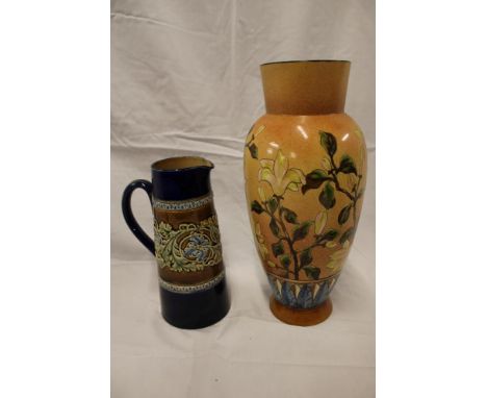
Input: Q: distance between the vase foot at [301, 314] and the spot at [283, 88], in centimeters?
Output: 32.8
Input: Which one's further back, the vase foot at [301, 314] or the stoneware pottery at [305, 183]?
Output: vase foot
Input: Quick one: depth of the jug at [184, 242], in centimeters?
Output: 78.1
